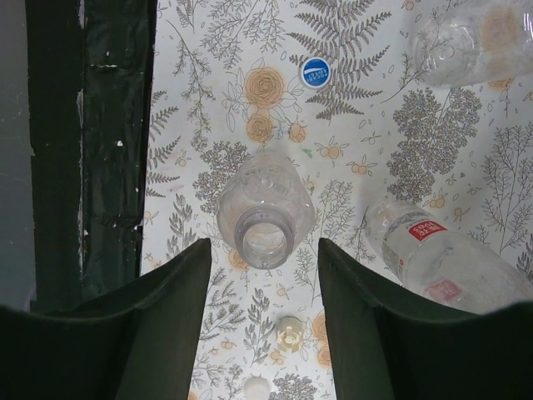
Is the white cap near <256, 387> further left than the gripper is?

Yes.

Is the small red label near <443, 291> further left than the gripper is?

No.

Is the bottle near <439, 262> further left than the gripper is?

No.

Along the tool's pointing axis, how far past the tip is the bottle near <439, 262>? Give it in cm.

3.4

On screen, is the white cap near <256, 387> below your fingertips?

Yes.

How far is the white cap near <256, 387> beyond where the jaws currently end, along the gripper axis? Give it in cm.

0.8

